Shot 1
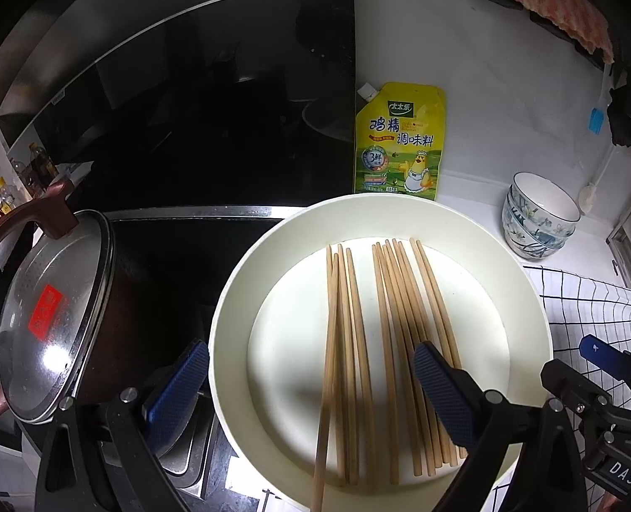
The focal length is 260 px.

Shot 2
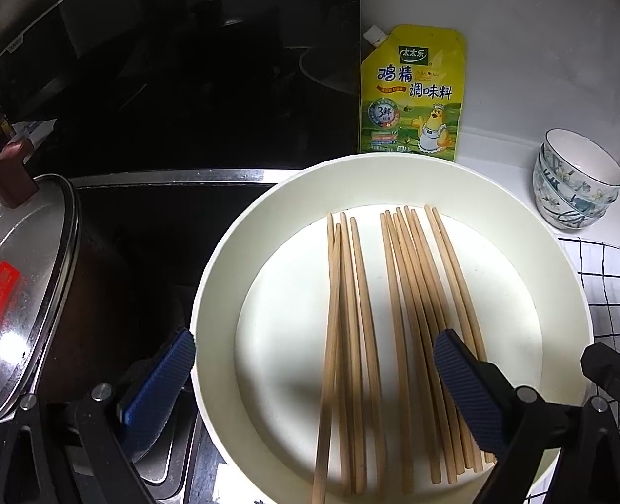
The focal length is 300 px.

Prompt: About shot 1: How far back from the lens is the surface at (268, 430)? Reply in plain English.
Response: It's 17.2 centimeters away.

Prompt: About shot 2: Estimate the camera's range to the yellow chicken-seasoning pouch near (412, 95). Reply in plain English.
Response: The depth is 29.3 centimeters.

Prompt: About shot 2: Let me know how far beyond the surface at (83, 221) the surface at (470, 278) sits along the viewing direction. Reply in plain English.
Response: It's 9.5 centimeters deeper.

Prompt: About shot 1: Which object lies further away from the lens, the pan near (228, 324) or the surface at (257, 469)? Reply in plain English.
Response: That's the pan near (228, 324).

